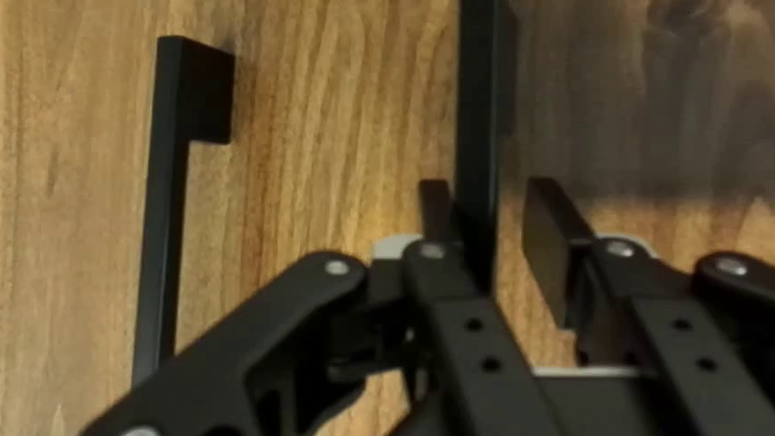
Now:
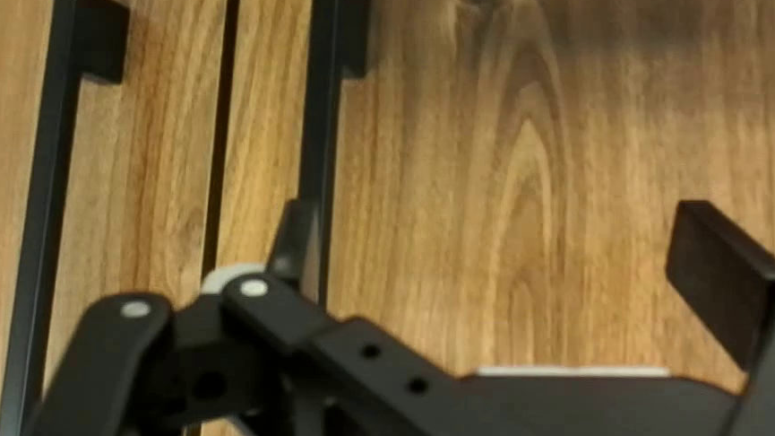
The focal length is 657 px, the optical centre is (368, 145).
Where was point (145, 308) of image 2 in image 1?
on the gripper
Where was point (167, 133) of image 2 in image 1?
[286, 201]
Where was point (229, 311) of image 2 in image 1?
on the gripper
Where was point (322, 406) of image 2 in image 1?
on the gripper
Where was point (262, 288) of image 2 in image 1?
on the gripper
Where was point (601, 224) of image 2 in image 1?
out of view
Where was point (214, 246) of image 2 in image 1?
hidden
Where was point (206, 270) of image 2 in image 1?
hidden
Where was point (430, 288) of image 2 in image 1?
hidden
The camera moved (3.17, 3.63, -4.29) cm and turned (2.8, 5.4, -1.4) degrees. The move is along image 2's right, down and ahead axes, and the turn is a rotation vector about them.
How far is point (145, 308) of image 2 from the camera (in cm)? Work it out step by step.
Match in image 1: it moves with the camera, so can't triangulate
Depth ≈ 10.6 cm
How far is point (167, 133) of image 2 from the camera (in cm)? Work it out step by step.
Match in image 1: (286, 201)
Lens distortion: small
With the camera's turn undone = (286, 201) rotated by (-2.8, -5.4, 1.4) degrees = (220, 232)
Shift in y = 232 - 133 = 99 px
Pixels from centre = 232 - 145 = 87 px
Depth = (focal length * move down - pixels from centre * move ahead) / shift = (657 * 3.63 - 87 * (-4.29)) / 99 = (2384.91 - (-373.23)) / 99 = 2758.14 / 99 = 27.9 cm
